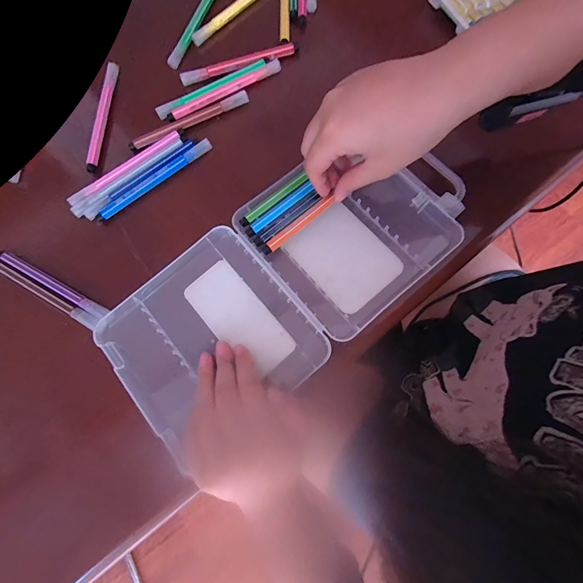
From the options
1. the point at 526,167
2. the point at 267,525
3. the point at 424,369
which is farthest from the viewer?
the point at 526,167

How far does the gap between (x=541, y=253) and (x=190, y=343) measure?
3.832 feet

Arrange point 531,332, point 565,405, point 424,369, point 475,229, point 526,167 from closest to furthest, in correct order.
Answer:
1. point 565,405
2. point 531,332
3. point 424,369
4. point 526,167
5. point 475,229

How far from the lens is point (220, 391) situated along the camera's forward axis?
0.238 meters

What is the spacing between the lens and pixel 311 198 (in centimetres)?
28.7

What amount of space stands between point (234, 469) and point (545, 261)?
3.856 ft

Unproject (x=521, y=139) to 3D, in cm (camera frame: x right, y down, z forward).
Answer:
(25.3, -16.7, 34.2)

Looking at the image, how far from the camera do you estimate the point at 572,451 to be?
15.8 centimetres

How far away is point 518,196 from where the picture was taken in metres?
0.366

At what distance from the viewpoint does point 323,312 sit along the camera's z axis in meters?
0.273

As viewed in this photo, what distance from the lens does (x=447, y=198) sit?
28.2 centimetres

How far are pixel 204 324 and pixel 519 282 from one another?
281 mm

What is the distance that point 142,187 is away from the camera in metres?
0.311

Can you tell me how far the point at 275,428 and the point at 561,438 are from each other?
6.87 inches

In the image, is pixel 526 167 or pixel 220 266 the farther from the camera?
pixel 526 167

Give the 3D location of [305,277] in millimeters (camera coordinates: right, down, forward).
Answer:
(13, -13, 286)

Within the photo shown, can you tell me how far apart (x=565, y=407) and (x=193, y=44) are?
1.556 ft

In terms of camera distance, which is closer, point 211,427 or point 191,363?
point 211,427

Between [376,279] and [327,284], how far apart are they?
0.148 ft

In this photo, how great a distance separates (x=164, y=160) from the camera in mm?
316

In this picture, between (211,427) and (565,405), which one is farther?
(211,427)

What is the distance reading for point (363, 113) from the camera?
204 millimetres

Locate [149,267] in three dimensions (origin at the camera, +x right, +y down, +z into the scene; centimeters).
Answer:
(-13.6, -2.2, 29.8)
